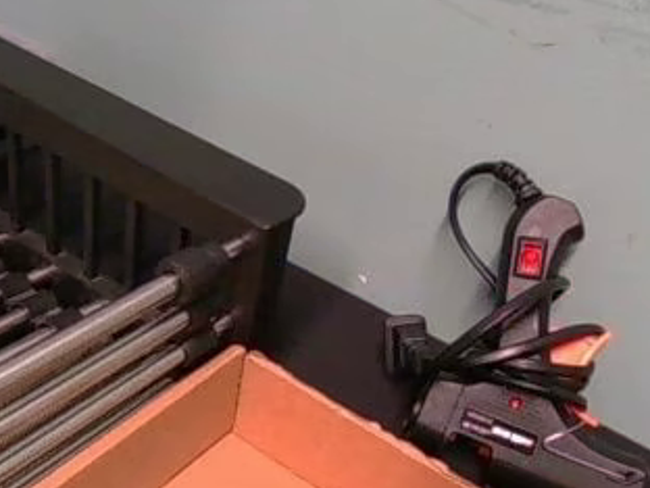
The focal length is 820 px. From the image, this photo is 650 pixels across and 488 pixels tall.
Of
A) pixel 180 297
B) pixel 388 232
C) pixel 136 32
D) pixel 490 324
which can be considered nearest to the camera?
pixel 180 297

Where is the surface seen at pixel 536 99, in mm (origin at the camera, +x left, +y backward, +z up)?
(-78, -313, 53)

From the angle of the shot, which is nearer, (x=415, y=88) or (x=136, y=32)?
(x=415, y=88)

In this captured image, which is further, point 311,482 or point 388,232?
point 388,232

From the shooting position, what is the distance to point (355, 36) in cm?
34.8

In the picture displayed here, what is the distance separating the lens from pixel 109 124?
1.015ft

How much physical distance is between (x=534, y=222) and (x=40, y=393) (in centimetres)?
18.3

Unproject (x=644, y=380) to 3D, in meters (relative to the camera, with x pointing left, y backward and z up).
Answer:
(-0.129, -0.328, -0.055)

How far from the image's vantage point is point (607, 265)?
319 mm

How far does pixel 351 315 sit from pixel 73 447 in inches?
6.70

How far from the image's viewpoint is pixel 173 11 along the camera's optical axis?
0.399m

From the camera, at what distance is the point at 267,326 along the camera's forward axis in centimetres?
29.9

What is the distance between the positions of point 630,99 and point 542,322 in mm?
83

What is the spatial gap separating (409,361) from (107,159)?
0.451 feet

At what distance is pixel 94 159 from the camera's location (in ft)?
1.000

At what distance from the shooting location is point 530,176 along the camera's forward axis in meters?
0.324

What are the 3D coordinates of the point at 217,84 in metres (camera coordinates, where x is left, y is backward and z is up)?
(0.051, -0.399, 0.074)

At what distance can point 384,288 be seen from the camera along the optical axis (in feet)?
1.265

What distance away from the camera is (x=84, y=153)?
30.7 centimetres

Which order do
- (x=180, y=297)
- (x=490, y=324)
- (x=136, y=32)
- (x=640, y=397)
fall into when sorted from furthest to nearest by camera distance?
1. (x=136, y=32)
2. (x=640, y=397)
3. (x=490, y=324)
4. (x=180, y=297)

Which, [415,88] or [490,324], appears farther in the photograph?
[415,88]

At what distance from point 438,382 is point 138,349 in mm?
117

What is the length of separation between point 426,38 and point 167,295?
153mm
